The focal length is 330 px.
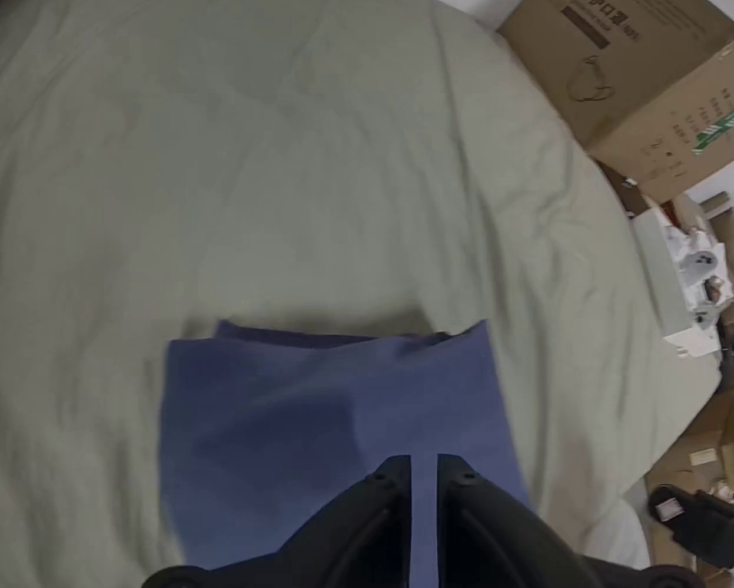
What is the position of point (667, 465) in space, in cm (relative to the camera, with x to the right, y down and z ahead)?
(113.8, 65.9, 80.8)

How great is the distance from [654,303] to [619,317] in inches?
7.36

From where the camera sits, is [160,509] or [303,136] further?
[303,136]

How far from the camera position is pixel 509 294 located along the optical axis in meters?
0.298

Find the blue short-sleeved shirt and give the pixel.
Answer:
[324, 417]

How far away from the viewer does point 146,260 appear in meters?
0.197

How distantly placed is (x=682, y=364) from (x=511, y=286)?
490 millimetres

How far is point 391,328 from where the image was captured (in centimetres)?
24.1

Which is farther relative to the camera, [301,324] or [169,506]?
[301,324]

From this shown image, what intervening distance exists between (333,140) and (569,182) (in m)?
0.406

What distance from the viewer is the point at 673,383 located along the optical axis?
15.28 inches

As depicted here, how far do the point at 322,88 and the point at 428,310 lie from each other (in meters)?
0.271

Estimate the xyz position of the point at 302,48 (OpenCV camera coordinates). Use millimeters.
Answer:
(-94, -309, 352)

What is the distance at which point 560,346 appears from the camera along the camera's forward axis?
30.2cm

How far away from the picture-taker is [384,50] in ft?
1.384

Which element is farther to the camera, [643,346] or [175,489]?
[643,346]

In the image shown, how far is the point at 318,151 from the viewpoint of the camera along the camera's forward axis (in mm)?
287

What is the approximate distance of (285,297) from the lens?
0.222 meters
